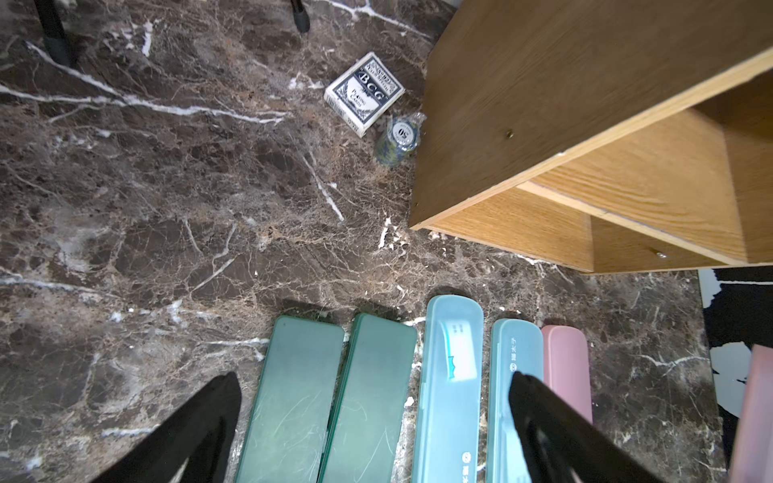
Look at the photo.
the outermost pink case seen at x=567, y=369 offset left or right of the fingertips (cm)	right by 25.3
the outermost pink case seen at x=567, y=369 offset from the gripper tips along pointing direction (cm)	18.6
